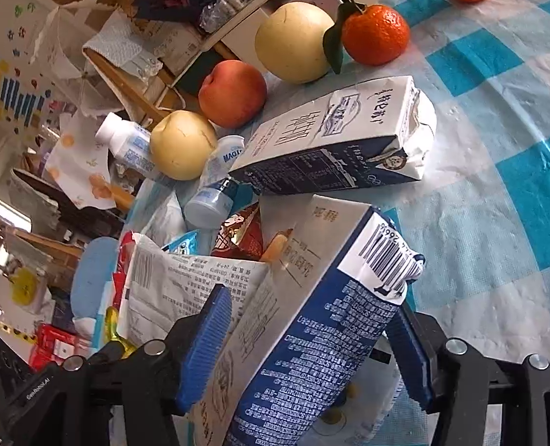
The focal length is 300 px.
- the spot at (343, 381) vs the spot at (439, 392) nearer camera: the spot at (439, 392)
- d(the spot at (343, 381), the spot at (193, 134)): 11.5 inches
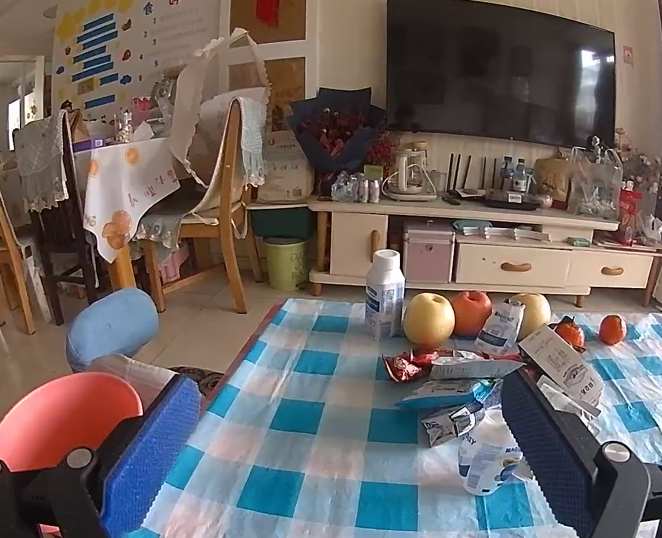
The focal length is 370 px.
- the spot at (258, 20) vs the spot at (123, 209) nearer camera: the spot at (123, 209)
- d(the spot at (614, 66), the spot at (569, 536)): 82.8 inches
